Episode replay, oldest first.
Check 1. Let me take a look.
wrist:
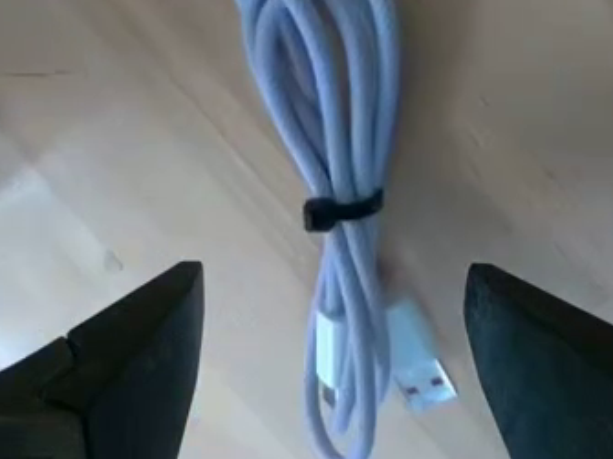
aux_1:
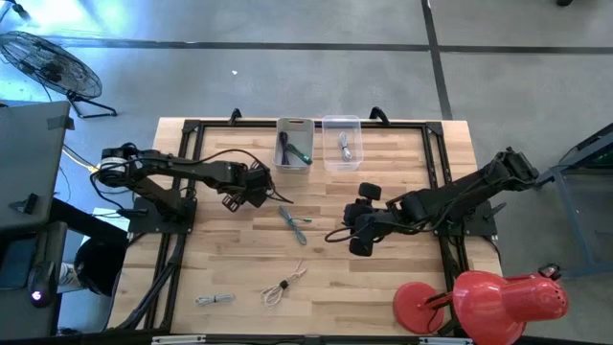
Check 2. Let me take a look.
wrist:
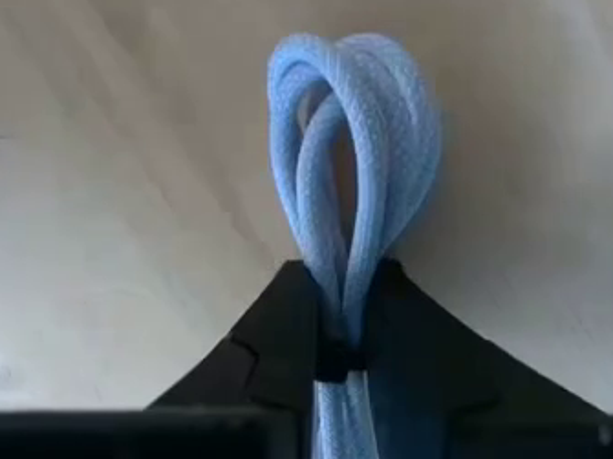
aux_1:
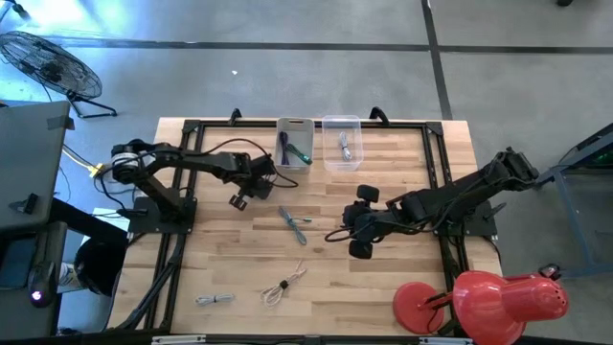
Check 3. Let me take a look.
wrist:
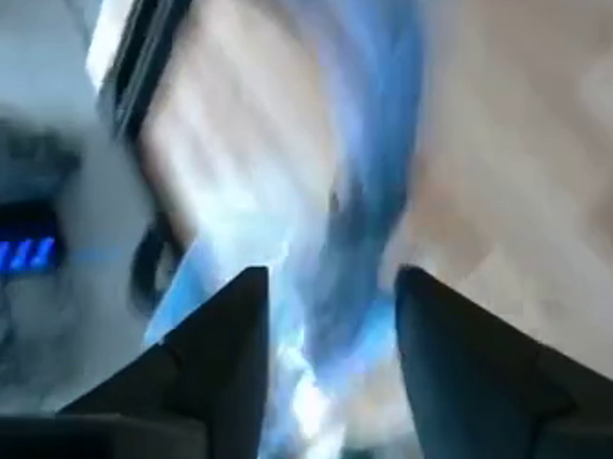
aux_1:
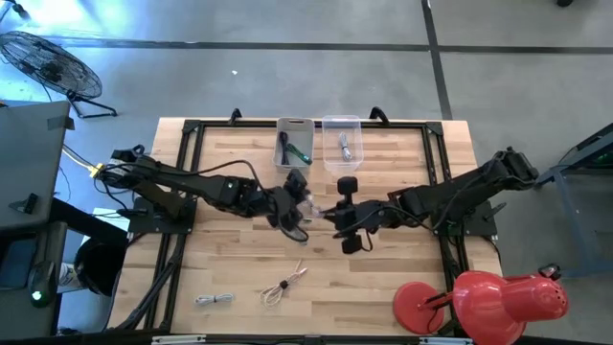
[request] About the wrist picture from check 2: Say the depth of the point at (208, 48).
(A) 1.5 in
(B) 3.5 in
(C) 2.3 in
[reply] (B) 3.5 in
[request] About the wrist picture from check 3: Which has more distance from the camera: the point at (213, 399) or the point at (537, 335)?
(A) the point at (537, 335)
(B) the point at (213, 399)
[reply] (A) the point at (537, 335)
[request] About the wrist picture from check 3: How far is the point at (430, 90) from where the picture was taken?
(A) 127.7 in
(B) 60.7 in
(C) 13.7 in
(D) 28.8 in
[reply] (C) 13.7 in
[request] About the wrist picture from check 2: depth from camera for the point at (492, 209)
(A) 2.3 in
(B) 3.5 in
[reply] (B) 3.5 in
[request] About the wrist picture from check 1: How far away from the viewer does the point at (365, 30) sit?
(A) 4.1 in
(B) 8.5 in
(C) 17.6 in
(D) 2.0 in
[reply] (A) 4.1 in
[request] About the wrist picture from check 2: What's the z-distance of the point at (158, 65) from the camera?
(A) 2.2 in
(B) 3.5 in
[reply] (B) 3.5 in
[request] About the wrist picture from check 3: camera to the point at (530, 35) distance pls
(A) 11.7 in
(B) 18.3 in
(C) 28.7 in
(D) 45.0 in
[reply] (A) 11.7 in
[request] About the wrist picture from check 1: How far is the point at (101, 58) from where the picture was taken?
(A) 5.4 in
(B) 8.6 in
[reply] (A) 5.4 in
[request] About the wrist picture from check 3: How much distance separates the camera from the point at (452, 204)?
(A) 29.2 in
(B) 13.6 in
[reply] (B) 13.6 in
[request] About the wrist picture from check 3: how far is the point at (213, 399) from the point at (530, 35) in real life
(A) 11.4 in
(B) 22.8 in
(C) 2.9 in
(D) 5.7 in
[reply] (A) 11.4 in
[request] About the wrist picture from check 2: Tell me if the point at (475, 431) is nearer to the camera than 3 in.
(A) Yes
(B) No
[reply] (A) Yes
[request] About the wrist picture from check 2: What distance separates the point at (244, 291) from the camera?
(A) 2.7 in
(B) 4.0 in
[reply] (B) 4.0 in
